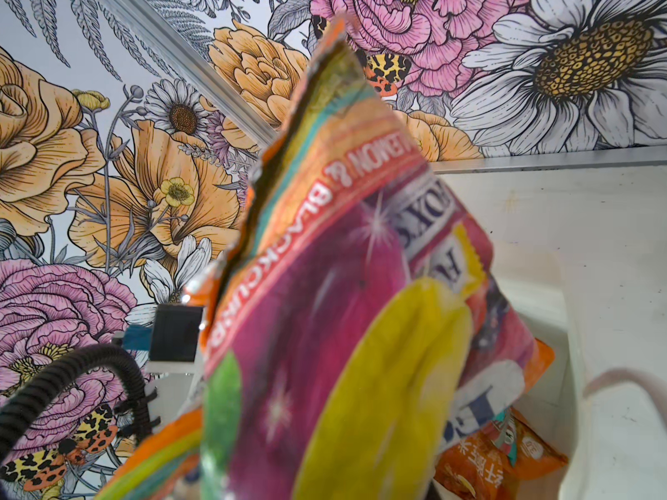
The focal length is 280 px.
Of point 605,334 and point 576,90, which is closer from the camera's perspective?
point 605,334

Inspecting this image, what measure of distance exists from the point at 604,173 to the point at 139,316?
84.3cm

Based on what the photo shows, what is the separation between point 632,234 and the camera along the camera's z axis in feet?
1.043

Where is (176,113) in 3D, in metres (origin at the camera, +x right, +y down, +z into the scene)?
(-0.323, -0.263, 0.619)

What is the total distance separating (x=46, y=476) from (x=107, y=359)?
0.675m

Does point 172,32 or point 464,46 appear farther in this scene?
point 172,32

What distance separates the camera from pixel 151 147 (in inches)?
23.38

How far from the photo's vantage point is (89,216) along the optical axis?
541 millimetres

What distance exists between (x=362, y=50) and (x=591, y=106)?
318 mm

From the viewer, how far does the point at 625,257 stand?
1.028 ft

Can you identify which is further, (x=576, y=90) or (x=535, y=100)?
(x=535, y=100)

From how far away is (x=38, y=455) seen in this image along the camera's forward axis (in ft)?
1.725

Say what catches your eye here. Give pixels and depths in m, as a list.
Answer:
- orange packet [497,459]: 0.245 m

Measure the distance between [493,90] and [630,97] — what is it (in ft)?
0.496

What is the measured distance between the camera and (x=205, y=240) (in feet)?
2.249

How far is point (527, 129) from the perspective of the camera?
16.41 inches

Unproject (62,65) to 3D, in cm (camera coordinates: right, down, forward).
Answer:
(-43.5, -28.0, 50.2)

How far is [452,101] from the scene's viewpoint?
0.433 meters
